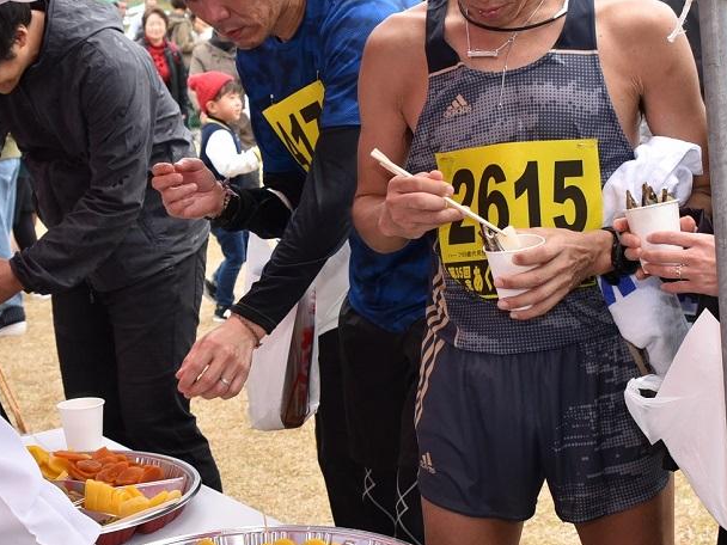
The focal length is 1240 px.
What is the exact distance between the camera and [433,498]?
7.17 ft

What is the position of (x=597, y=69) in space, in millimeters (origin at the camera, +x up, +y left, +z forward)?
(338, -390, 2057)

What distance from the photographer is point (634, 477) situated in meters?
2.10

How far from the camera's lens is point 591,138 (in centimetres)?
204

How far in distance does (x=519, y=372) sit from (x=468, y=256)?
0.22 metres

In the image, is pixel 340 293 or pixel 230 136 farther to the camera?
pixel 230 136

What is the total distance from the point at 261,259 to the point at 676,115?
2.01 m

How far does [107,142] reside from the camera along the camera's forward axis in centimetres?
307

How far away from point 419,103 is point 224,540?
32.6 inches

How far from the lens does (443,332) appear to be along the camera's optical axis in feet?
7.26

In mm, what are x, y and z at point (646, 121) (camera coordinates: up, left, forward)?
(267, -499, 2173)

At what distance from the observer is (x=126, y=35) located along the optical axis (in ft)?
10.7

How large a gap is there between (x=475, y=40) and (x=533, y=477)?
76cm

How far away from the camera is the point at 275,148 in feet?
9.55

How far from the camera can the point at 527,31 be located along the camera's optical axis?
210 cm

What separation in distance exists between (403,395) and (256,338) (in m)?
0.39

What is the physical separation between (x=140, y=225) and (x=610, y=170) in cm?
155

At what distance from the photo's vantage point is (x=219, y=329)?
238 centimetres

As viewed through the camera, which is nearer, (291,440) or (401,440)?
(401,440)

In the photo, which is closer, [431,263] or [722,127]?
[722,127]

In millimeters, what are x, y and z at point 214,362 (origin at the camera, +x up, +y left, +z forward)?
(-168, 276, 2300)

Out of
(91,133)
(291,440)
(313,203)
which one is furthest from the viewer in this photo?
(291,440)

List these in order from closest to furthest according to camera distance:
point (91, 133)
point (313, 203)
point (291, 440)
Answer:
point (313, 203), point (91, 133), point (291, 440)
